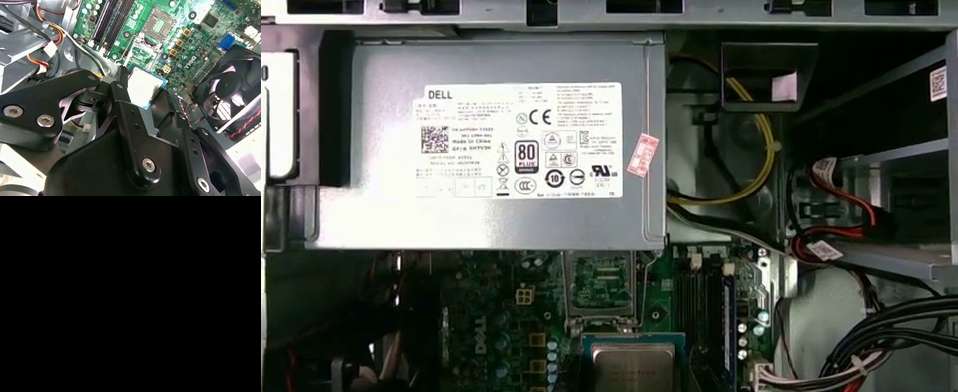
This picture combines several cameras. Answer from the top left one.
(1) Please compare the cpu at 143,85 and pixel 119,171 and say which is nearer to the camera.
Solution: Pretty sure it's pixel 119,171.
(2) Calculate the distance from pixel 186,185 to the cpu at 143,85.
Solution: roughly 98 mm
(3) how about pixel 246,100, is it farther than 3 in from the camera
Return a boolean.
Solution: True
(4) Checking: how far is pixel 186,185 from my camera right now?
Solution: About 69 mm from the camera.
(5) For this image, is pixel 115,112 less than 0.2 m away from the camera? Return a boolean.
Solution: True
